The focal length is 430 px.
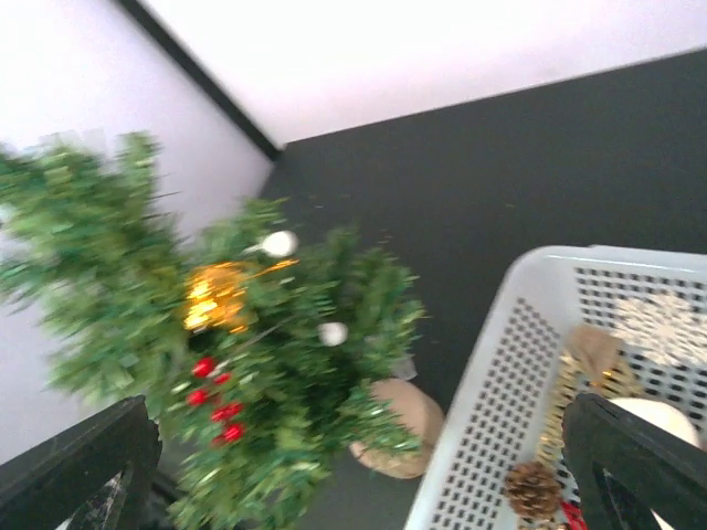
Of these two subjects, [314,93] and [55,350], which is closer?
[55,350]

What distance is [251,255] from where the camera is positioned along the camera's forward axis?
0.269 metres

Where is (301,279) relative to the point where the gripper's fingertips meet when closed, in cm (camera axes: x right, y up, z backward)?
(-3.0, 2.6, -15.3)

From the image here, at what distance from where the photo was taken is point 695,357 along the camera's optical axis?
358 millimetres

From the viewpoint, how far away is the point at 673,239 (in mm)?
438

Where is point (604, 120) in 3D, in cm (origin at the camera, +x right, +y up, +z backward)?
(33.5, 19.1, -56.1)

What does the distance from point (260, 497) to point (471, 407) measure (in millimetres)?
186

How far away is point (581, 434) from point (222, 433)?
199 mm

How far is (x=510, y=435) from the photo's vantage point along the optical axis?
39.0cm

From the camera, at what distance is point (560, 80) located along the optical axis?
0.644 m

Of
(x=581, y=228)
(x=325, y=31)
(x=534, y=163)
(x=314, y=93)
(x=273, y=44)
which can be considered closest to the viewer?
(x=581, y=228)

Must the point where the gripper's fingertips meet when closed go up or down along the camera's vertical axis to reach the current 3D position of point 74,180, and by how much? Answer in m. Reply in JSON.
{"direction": "up", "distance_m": 0.074}

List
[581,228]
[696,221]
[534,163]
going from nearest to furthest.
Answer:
[696,221]
[581,228]
[534,163]

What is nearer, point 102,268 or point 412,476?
point 102,268

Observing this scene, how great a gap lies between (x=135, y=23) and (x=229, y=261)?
31.16 inches

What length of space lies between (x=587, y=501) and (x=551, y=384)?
14.60 inches

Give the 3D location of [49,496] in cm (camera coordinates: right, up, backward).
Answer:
(-4.4, -3.3, -6.2)

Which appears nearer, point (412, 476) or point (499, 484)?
point (499, 484)

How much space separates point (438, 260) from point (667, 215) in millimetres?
261

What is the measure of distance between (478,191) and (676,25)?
1.007 feet

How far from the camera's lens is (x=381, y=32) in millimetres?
689

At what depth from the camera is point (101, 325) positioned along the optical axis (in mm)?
232

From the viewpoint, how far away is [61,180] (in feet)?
0.663

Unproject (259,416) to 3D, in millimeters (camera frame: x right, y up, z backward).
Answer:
(-53, -88, -252)

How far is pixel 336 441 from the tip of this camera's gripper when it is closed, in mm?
206

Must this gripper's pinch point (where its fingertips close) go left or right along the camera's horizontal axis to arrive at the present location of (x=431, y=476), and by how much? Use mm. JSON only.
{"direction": "right", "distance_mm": 62}

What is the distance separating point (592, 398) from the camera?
85 mm
